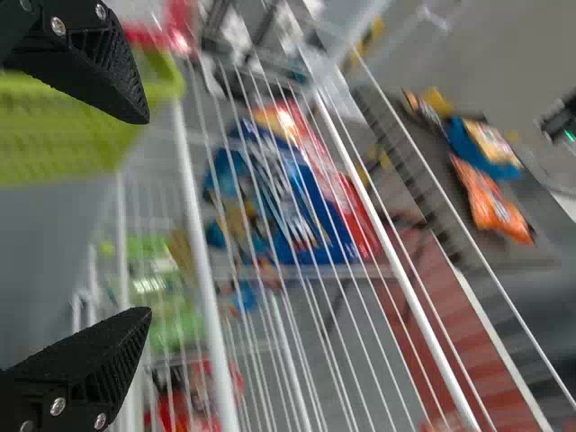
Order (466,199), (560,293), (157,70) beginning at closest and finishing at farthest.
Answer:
1. (157,70)
2. (466,199)
3. (560,293)

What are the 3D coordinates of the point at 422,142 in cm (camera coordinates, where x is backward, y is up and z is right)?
(-125.3, 25.3, 46.2)

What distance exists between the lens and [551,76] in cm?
157.4

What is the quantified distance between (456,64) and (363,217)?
135.6 centimetres

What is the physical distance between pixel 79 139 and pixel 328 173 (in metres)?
0.302

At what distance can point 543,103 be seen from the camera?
1704 millimetres

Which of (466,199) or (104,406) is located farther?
(466,199)

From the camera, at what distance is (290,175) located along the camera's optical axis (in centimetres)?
48.8

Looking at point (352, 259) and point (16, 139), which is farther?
point (352, 259)

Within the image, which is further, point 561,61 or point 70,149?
point 561,61

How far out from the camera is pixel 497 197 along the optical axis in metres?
1.173

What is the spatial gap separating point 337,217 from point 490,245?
77.7cm

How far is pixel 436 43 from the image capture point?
1467 millimetres

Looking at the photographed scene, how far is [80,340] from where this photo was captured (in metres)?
0.120

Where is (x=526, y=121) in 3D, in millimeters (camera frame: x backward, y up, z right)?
(-1786, 474, 1194)

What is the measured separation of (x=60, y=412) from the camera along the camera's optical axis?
9.3 cm

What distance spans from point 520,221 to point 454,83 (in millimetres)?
742

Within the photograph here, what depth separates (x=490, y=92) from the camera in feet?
5.230

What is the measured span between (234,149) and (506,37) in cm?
141.5

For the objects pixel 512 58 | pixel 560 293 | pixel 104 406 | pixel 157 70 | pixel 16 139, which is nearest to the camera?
pixel 104 406

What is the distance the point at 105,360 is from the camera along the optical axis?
4.48 inches

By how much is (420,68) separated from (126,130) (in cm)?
148.8

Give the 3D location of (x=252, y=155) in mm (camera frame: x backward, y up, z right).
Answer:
(-507, 84, -56)
